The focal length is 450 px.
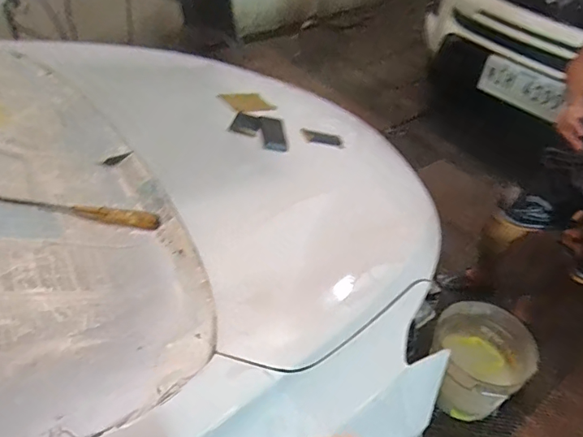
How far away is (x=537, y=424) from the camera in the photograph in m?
1.612

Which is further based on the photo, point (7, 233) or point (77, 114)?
point (77, 114)

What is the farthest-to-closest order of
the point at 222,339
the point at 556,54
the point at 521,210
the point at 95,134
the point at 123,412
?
1. the point at 556,54
2. the point at 521,210
3. the point at 95,134
4. the point at 222,339
5. the point at 123,412

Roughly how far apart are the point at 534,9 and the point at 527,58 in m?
0.193

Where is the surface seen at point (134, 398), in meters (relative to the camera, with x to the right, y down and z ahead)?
(-0.200, 0.229, 0.579)

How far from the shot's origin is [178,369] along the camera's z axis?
2.120 ft

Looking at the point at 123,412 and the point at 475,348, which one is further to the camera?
the point at 475,348

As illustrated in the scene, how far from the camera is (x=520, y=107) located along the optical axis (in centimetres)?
207.9

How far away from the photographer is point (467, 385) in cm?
156.8

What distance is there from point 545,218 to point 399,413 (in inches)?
36.27

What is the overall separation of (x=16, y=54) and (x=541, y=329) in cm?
213.9

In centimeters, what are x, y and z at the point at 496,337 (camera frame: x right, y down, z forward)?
(74.5, 43.2, 164.9)

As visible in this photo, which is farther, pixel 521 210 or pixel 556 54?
pixel 556 54

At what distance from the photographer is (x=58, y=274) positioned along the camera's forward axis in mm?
677

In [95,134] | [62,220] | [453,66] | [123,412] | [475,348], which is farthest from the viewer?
[453,66]

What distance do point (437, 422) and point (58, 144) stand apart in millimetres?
1467

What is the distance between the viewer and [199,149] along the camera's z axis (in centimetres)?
109.2

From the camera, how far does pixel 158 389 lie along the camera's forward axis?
60.7 cm

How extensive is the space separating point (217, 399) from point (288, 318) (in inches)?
6.83

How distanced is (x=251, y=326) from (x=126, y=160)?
20.46 inches

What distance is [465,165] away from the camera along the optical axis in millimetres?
2500

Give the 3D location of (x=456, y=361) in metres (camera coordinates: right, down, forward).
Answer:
(0.602, 0.519, 1.655)

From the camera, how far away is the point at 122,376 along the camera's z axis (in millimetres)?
595
